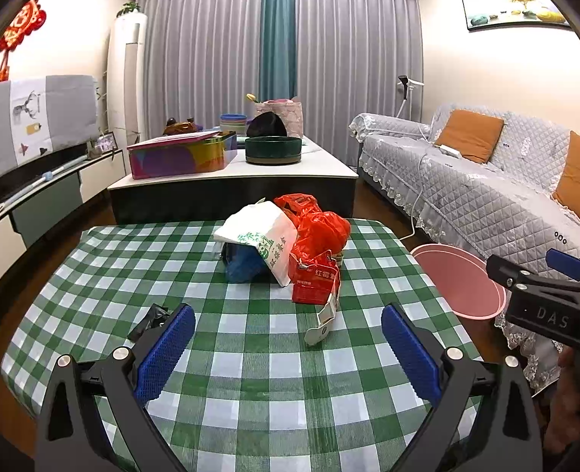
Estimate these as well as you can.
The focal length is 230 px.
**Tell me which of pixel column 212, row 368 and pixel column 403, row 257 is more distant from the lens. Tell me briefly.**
Pixel column 403, row 257 is the farther one.

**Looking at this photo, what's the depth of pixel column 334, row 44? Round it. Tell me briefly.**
It's about 169cm away.

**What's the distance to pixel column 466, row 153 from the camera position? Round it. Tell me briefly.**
I'd say 111cm.

